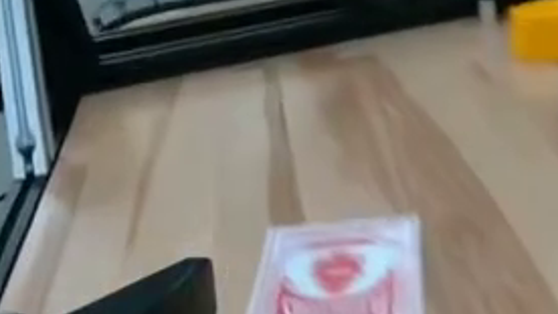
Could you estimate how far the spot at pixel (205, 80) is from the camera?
0.495 metres
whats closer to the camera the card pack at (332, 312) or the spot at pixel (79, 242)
the card pack at (332, 312)
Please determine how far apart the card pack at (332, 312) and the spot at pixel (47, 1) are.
0.328 metres
